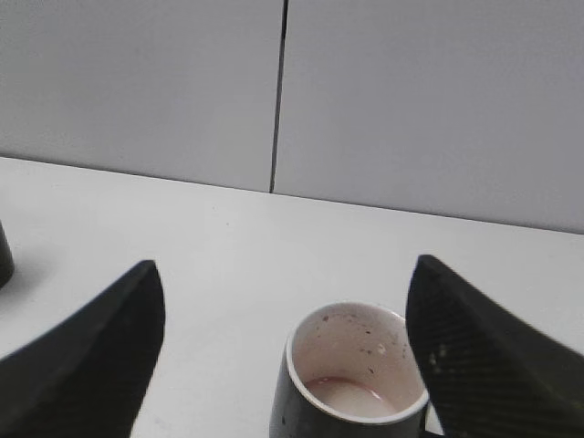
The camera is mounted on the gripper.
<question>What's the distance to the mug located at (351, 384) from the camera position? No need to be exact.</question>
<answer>Roughly 298 mm from the viewpoint.</answer>
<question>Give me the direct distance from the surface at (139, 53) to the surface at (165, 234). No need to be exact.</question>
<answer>Straight line: 186 mm.</answer>
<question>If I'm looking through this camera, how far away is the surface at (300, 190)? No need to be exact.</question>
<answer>Estimated at 521 mm.</answer>
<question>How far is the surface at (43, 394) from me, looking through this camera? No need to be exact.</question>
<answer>65 mm, roughly.</answer>
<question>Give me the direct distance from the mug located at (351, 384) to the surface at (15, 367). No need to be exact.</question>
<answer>approx 258 mm</answer>
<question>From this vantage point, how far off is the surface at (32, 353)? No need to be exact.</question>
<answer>77 mm, roughly.</answer>
